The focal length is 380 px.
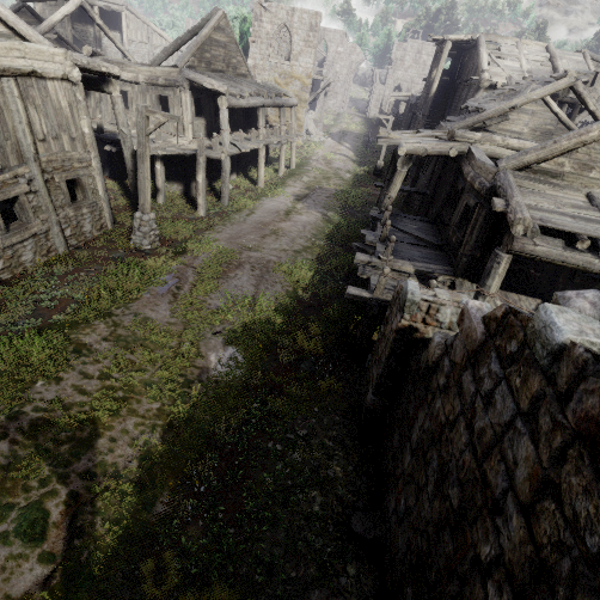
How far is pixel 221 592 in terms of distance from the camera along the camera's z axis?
217 inches

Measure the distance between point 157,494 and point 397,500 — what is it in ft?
12.4

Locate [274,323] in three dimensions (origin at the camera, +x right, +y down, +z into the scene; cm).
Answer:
(-74, 61, 1098)

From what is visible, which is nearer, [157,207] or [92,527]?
[92,527]

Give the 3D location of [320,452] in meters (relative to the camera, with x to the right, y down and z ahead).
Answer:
(0.40, 2.88, 7.58)

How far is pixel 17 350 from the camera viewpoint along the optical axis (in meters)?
8.48

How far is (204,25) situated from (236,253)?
1332cm

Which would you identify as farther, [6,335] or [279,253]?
[279,253]

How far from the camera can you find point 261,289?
40.1ft

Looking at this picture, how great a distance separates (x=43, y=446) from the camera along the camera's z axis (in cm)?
675

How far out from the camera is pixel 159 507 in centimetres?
630

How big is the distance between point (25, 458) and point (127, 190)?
15.1m

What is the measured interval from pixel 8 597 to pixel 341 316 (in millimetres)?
8787

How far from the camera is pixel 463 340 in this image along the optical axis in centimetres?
457

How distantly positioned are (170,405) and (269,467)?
232 centimetres

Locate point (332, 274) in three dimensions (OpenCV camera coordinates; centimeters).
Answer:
(125, -104, 1453)

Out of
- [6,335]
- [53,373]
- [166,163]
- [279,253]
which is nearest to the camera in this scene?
[53,373]

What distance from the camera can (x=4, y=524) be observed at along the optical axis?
18.8ft

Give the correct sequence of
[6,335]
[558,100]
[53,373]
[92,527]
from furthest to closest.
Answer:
[558,100] → [6,335] → [53,373] → [92,527]

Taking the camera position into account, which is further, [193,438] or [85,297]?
[85,297]

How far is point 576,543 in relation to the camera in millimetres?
2339

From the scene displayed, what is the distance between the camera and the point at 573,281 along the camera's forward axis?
10447 mm

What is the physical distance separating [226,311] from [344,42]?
5673cm
